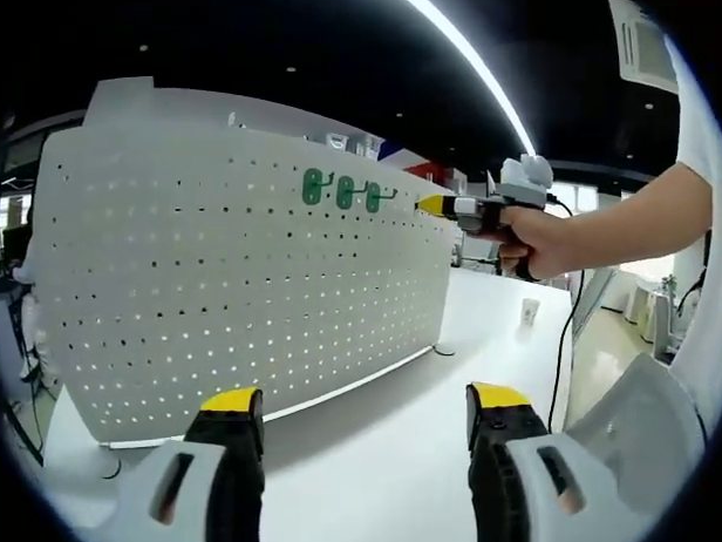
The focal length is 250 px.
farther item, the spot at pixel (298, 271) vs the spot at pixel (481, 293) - The spot at pixel (481, 293).
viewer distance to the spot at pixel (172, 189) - 177 mm.
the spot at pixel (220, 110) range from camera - 1969 mm.
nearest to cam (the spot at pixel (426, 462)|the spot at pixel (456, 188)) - The spot at pixel (426, 462).
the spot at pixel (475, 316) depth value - 819 mm.
